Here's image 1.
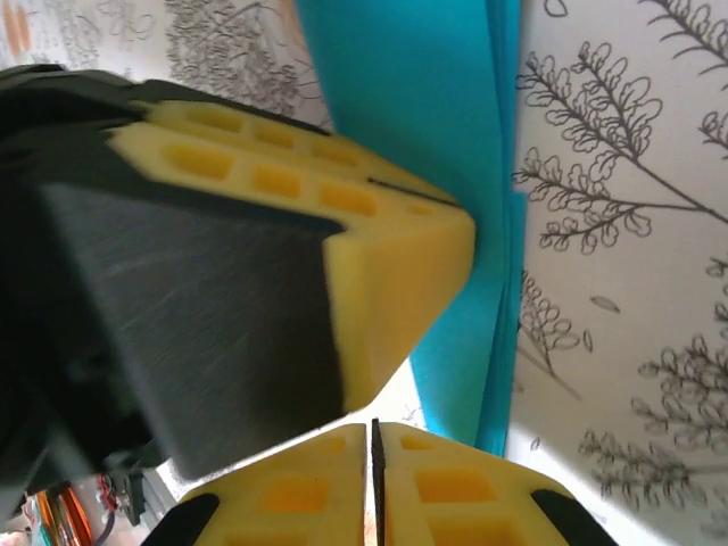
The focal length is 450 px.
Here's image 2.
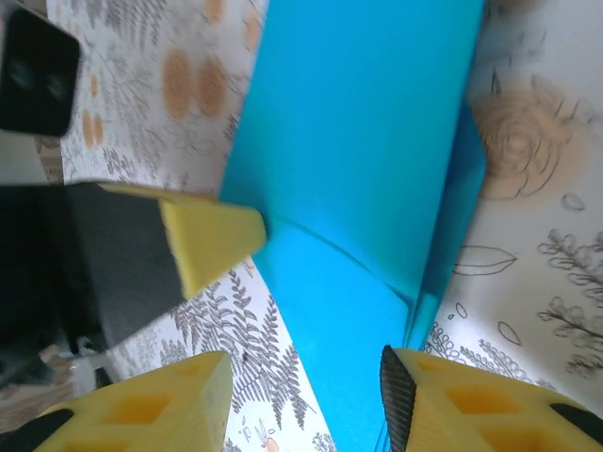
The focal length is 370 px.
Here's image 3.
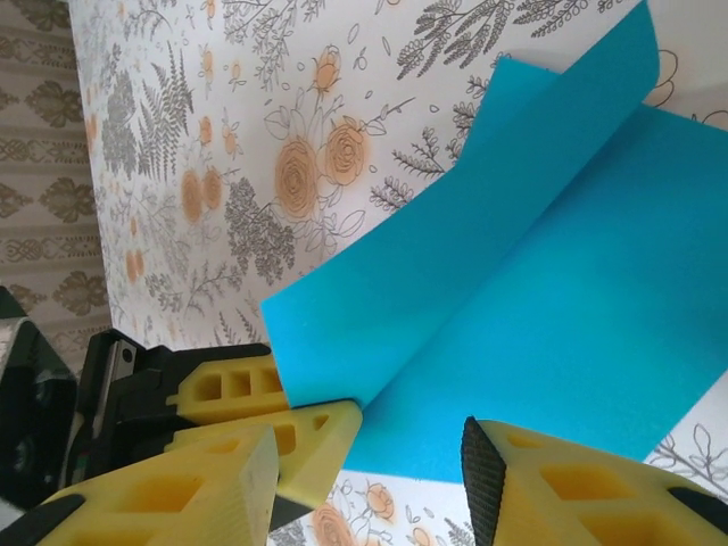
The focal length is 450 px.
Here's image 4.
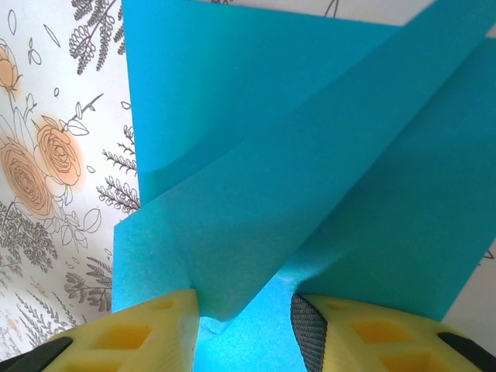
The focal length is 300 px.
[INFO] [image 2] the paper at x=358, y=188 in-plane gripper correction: 1.8 cm right and 3.0 cm up.
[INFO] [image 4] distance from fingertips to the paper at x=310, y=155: 5.1 cm.
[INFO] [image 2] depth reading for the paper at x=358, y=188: 12.5 cm.
